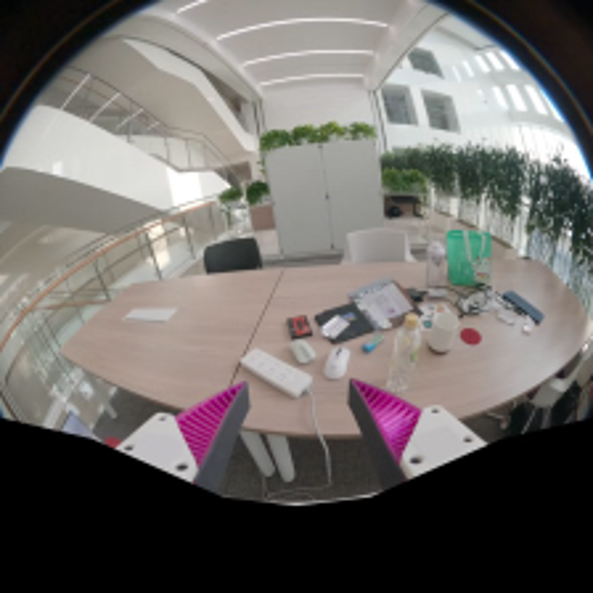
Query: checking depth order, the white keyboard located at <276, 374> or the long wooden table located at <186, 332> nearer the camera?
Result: The white keyboard is nearer the lens.
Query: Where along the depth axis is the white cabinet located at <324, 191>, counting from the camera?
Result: Looks like 290.6 centimeters.
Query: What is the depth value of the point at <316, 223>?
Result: Estimated at 312.7 centimeters.
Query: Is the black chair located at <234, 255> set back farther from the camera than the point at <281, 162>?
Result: Nope.
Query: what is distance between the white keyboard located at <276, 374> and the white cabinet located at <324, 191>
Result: About 283.4 centimeters.
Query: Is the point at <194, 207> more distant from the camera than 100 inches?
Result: Yep.
